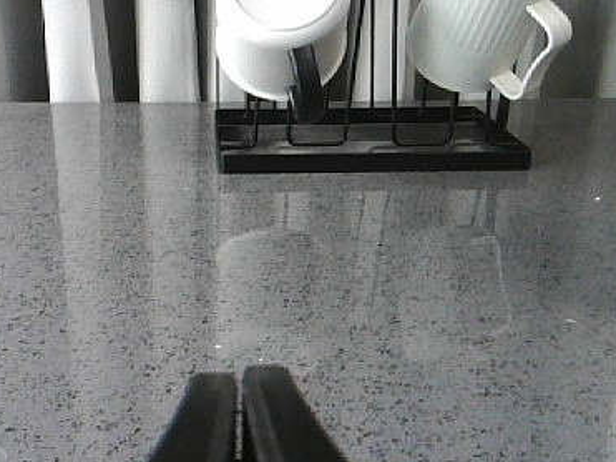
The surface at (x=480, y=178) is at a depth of 0.57 m.
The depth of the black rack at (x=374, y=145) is 0.63 m.
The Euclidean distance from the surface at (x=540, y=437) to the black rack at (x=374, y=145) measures 0.36 m.
